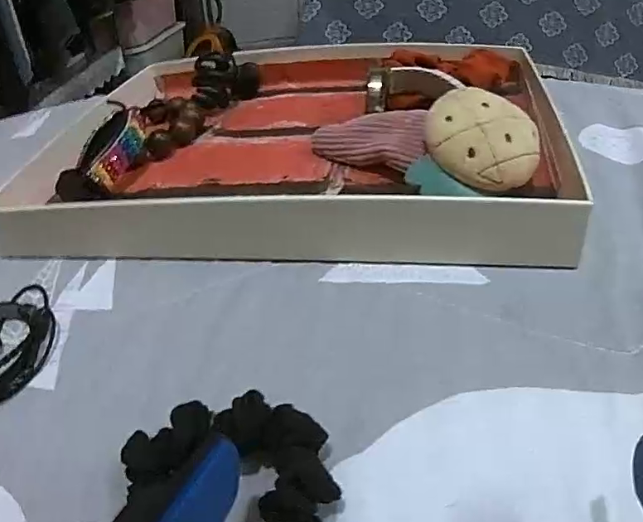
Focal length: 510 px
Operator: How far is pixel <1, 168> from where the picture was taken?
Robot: ~0.387 m.
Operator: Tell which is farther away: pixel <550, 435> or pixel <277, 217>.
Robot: Pixel <277, 217>.
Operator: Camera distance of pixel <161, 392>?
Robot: ~0.183 m.
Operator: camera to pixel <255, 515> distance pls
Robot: ~0.140 m.
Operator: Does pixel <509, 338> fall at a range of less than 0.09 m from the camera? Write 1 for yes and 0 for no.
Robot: 0
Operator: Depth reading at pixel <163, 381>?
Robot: ~0.187 m.
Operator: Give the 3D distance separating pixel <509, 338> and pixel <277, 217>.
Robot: ~0.107 m.
